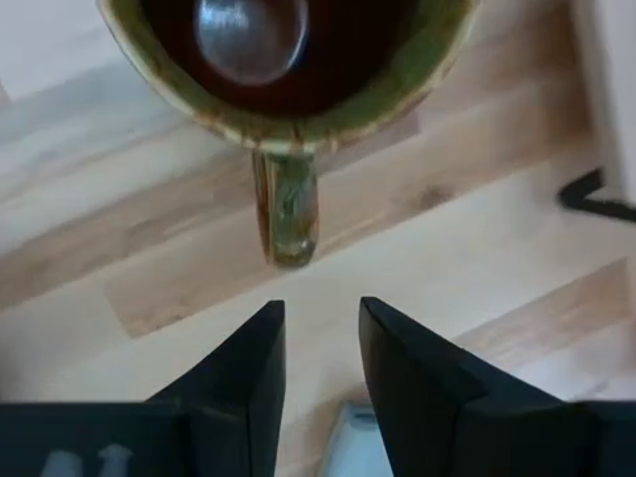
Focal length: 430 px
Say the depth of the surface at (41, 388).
Around 22 centimetres.
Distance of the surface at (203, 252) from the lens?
It's about 22 centimetres away.
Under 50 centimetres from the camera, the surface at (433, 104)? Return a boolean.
true
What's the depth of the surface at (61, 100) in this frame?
Somewhere near 19 centimetres.
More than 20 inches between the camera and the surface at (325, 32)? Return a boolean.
false
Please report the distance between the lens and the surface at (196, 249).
That's 22 centimetres.
